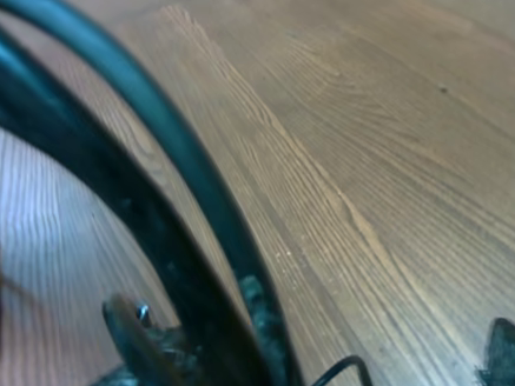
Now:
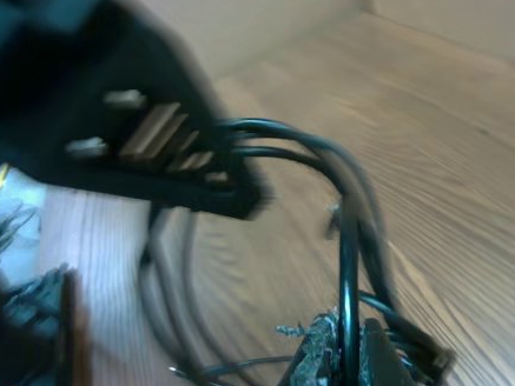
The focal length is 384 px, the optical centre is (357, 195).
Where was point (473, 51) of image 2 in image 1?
[441, 8]
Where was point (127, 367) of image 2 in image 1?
[44, 305]
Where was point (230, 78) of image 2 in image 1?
[178, 4]
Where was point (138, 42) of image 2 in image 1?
moved
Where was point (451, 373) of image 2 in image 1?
[391, 321]
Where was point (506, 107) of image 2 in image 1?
[467, 69]
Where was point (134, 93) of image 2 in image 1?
moved
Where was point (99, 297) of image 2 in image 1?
[11, 230]
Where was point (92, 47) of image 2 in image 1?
moved
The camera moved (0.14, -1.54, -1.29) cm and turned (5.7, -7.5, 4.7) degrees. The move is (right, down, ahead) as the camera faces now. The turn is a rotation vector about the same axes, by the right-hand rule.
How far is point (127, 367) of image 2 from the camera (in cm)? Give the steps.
Match in image 1: (44, 305)
Lens distortion: small
Corrected for the turn = (44, 305) rotated by (-5.7, 7.5, -4.7) degrees = (122, 358)
Shift in y = 358 - 367 = -9 px, too small to triangulate
Depth by eye ≈ 40.0 cm
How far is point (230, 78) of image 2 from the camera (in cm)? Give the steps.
Match in image 1: (178, 4)
Lens distortion: small
Corrected for the turn = (178, 4) rotated by (-5.7, 7.5, -4.7) degrees = (230, 69)
Shift in y = 69 - 78 = -9 px, too small to triangulate
Depth by eye ≈ 88.0 cm
